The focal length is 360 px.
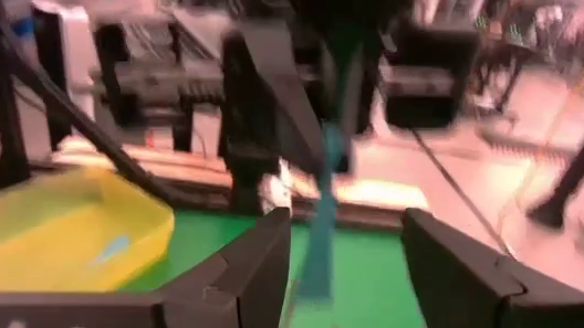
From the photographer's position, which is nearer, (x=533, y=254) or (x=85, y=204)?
(x=85, y=204)

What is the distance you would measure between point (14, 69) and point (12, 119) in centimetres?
8.2

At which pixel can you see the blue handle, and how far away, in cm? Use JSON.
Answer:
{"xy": [323, 200], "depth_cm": 13.7}

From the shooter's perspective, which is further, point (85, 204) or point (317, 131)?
point (85, 204)

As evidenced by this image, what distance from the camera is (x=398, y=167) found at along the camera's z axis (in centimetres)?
284.9

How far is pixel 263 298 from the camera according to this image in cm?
7.2

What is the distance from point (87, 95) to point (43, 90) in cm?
33.5

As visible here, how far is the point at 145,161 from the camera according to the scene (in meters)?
0.693

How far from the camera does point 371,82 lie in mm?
173

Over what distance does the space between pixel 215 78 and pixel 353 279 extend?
1.498 ft

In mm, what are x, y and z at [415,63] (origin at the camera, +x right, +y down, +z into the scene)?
(69, -57, 197)

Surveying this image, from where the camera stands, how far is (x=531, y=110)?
447.3 cm

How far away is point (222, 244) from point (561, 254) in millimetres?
2561

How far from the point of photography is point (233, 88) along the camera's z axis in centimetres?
17.4

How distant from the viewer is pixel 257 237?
82 millimetres

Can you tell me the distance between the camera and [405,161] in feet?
9.767

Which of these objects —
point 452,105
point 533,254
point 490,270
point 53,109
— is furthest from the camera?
point 533,254

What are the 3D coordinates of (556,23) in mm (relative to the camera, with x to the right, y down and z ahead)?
(3113, -1653, 3986)
